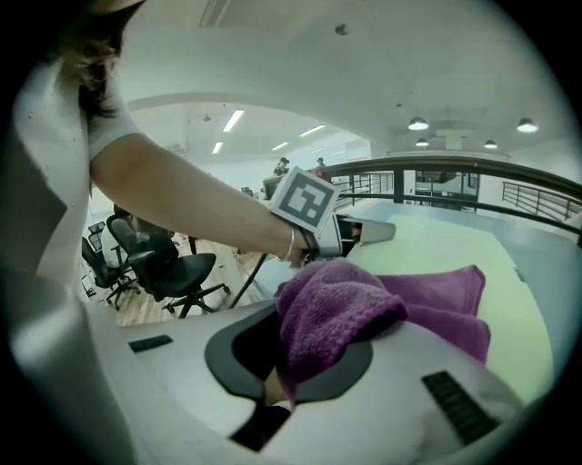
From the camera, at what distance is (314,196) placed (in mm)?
162

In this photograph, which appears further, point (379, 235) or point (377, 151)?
point (377, 151)

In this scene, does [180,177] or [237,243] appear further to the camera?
[237,243]

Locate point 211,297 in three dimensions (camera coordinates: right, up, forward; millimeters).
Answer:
(-814, -705, 1237)

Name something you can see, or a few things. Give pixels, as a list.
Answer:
- cloth (365, 300)

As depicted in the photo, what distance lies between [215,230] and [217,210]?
2.3 cm

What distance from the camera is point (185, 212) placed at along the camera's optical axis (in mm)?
124

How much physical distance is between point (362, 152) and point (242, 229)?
556.0 cm

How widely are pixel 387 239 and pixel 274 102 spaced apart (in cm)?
243.3

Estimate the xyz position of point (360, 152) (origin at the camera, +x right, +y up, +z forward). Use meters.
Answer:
(2.537, 2.791, 4.221)

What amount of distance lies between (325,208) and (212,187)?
13.1 centimetres

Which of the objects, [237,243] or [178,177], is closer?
[178,177]

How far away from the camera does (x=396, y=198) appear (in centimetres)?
70.9

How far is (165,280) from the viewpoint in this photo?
0.754m

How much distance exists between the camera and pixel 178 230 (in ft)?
0.448

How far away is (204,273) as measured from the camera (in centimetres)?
85.3

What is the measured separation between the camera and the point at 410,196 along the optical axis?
658mm

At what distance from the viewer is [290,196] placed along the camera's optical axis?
0.164m
